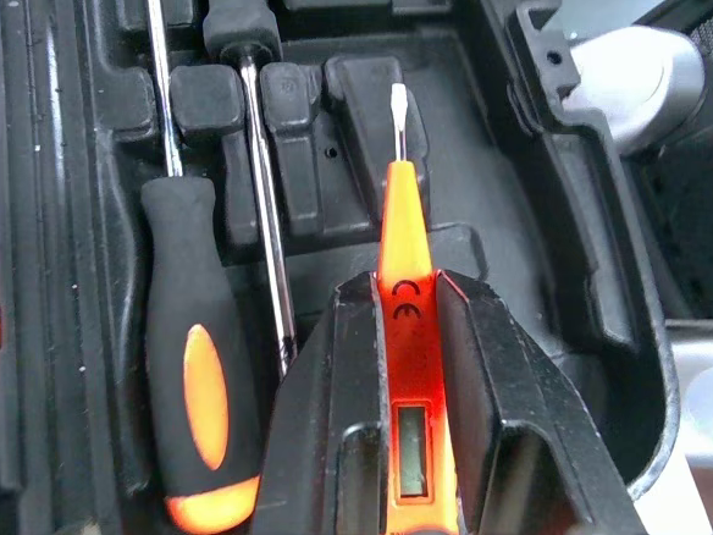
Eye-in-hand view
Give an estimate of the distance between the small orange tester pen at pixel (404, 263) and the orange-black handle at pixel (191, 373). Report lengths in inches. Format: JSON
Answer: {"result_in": 2.1}
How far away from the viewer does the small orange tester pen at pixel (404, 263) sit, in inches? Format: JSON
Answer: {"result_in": 3.9}
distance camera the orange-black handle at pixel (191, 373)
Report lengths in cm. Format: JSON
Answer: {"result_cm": 10.7}
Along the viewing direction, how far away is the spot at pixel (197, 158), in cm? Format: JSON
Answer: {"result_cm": 13.2}
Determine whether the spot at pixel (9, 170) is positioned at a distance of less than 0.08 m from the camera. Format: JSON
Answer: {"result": false}
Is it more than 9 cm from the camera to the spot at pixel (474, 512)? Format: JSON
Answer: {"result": false}
